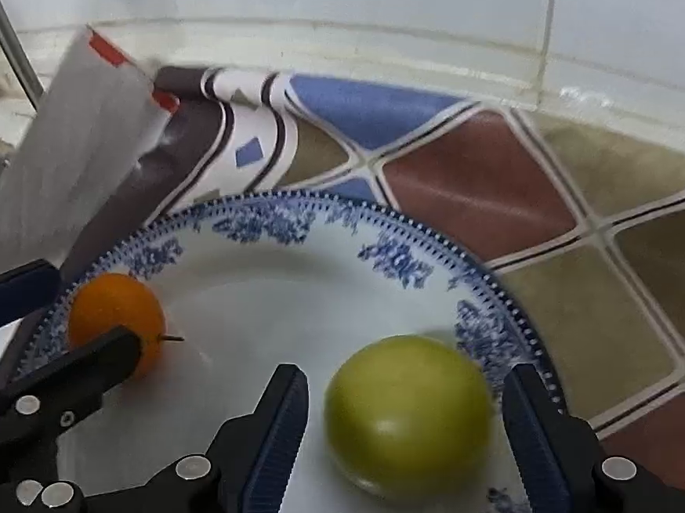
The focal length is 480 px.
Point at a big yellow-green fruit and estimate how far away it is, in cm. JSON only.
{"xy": [408, 408], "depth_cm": 11.6}
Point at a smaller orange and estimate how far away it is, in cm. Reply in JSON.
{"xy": [108, 301], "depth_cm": 14.4}
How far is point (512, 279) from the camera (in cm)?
18.8
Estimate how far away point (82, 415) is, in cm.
10.7
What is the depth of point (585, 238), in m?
0.196
